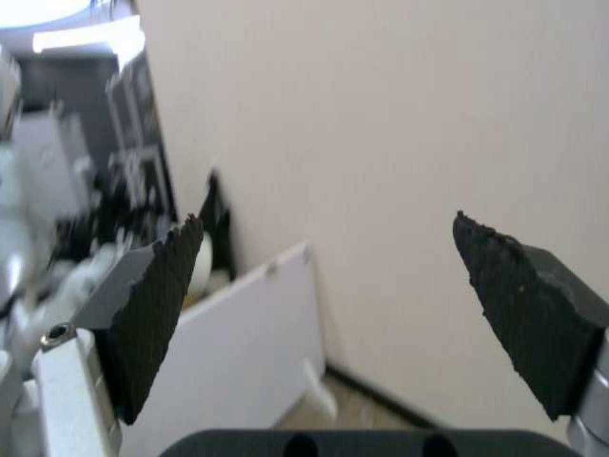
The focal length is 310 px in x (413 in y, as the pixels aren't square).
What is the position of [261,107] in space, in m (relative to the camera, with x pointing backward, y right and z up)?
(-1.014, -0.147, 0.300)

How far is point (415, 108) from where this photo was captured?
67.9 centimetres

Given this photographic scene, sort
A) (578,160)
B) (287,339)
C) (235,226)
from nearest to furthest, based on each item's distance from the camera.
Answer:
1. (578,160)
2. (287,339)
3. (235,226)

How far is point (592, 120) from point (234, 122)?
38.26 inches

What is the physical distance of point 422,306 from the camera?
2.537ft

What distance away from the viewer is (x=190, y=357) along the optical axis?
0.783 meters

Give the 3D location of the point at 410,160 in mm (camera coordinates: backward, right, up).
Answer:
(-711, 241, 120)

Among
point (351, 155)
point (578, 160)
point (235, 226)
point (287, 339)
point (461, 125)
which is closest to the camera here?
point (578, 160)

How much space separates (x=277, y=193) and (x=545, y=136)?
0.726 m

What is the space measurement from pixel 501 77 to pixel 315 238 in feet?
1.886

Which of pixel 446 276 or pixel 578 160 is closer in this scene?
pixel 578 160

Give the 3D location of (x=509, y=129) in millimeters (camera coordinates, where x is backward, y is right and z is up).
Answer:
(-571, 378, 139)

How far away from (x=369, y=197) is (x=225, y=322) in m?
0.464

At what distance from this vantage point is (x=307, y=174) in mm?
938

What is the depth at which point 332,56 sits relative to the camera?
0.793 metres

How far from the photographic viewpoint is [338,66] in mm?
786

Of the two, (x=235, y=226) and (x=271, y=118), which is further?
(x=235, y=226)

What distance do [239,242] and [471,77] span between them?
0.941m

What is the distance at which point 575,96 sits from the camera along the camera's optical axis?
0.502m

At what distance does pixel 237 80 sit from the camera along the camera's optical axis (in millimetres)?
1063

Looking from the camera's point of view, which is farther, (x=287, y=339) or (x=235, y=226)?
(x=235, y=226)

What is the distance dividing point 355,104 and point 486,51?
11.59 inches

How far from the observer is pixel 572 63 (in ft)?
1.628
